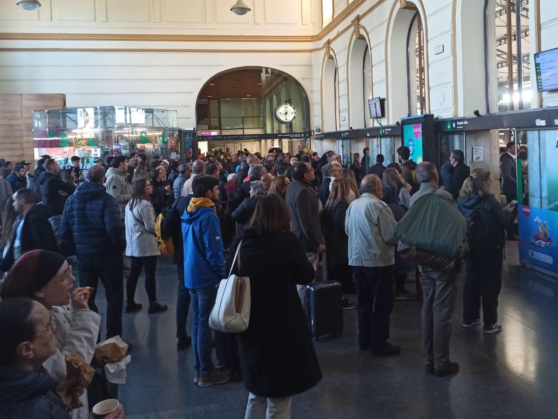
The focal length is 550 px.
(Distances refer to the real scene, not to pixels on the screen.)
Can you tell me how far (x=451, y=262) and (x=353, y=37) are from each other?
13659 millimetres

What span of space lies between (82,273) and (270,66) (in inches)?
693

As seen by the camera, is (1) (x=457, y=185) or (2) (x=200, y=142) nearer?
(1) (x=457, y=185)

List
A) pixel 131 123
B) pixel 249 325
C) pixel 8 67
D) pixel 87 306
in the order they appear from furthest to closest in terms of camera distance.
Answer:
pixel 8 67, pixel 131 123, pixel 249 325, pixel 87 306

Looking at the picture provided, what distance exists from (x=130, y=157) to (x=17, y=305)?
10181mm

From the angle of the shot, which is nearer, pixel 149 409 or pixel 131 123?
pixel 149 409

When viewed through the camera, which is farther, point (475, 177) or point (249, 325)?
point (475, 177)

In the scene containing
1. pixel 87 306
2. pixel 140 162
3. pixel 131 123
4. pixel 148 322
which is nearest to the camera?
pixel 87 306

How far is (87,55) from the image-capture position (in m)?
20.2

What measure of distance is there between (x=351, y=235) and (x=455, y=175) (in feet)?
14.1

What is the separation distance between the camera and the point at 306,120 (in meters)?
22.3

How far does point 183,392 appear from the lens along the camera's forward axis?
4.30m

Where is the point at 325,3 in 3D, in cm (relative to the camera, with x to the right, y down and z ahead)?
(176, -770, 2046)

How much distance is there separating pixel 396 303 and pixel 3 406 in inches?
210

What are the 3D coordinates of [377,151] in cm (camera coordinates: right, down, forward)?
(270, -158, 1499)

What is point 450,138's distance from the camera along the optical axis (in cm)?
1056

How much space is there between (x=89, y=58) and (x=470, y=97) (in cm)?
1500

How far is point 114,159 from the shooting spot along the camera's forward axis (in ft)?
27.2

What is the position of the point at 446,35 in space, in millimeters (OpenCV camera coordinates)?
(3216, -3340, 10434)

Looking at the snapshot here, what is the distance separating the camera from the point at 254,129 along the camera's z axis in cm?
2756

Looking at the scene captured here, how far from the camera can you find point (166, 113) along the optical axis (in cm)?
1684

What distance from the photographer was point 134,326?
6.00m

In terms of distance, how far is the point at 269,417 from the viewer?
2.99 metres
